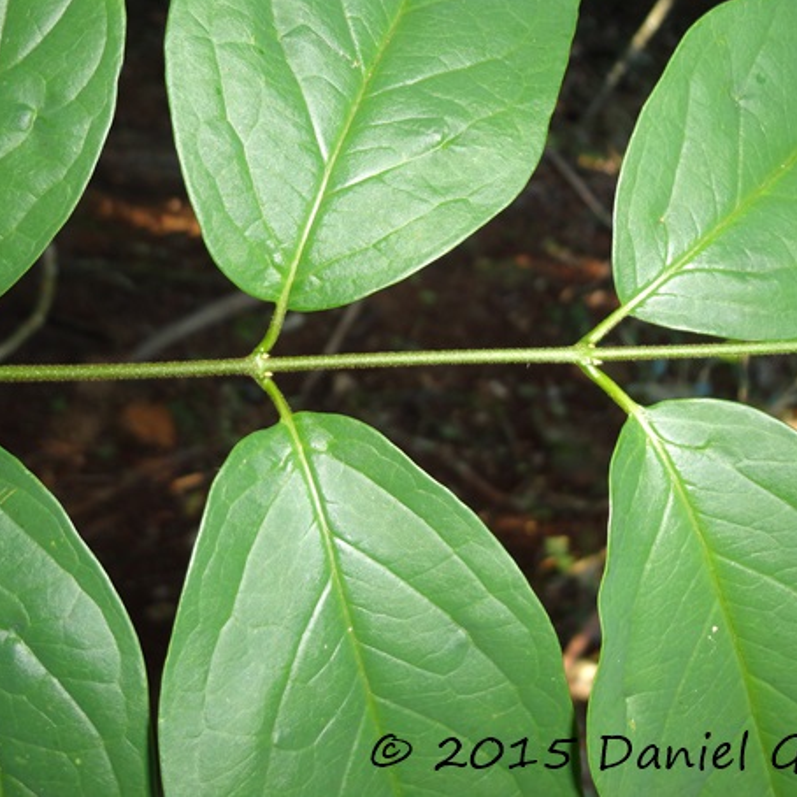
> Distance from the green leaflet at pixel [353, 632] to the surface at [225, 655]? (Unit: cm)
approx 1.3 centimetres
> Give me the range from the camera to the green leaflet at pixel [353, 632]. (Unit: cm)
Estimated at 10.9 centimetres.
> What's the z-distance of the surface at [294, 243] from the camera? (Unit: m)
Somewhere near 0.116 metres.
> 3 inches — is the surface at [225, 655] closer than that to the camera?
no
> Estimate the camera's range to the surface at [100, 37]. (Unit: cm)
Maybe 10.6 centimetres.
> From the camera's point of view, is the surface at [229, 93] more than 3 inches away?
yes
